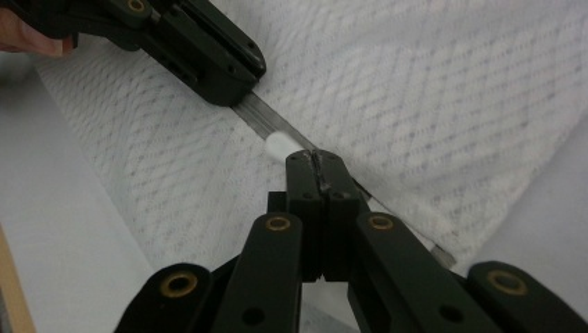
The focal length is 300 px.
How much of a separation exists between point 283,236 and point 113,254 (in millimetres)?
110

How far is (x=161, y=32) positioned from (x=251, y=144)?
5.4cm

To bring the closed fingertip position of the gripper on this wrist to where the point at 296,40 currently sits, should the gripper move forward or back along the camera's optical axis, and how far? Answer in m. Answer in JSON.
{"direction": "forward", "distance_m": 0.026}

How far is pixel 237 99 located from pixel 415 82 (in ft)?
0.24

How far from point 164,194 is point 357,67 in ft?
0.33

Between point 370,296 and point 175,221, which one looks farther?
point 175,221

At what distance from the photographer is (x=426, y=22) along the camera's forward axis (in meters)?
0.12

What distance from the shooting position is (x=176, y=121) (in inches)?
5.75

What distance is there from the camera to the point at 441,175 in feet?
0.33

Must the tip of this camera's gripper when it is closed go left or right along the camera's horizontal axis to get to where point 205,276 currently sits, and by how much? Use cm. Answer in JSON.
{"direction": "left", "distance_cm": 2.6}

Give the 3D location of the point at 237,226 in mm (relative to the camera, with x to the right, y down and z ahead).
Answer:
(-21, 23, 114)

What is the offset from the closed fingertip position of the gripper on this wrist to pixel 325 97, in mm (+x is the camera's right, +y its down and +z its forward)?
(4, -37, 13)

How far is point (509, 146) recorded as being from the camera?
0.10 metres

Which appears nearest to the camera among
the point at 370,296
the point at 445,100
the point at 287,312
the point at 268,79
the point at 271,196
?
the point at 287,312

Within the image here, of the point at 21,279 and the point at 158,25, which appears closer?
the point at 158,25

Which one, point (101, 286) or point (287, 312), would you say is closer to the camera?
point (287, 312)

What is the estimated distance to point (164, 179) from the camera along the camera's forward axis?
5.41 inches

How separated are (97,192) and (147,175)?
3.5cm

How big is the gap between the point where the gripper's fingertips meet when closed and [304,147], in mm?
18

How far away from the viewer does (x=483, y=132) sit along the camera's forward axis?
102 millimetres

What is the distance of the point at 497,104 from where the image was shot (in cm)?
10.4

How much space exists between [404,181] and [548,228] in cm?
4.4

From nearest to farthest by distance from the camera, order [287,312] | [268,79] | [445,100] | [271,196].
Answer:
[287,312], [271,196], [445,100], [268,79]

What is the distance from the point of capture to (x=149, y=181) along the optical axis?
13.9 centimetres

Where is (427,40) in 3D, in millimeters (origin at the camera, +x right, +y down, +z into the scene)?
(53, -50, 118)

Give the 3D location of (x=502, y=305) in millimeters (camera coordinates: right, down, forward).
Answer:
(35, 23, 50)

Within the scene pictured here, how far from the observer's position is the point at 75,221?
0.494ft
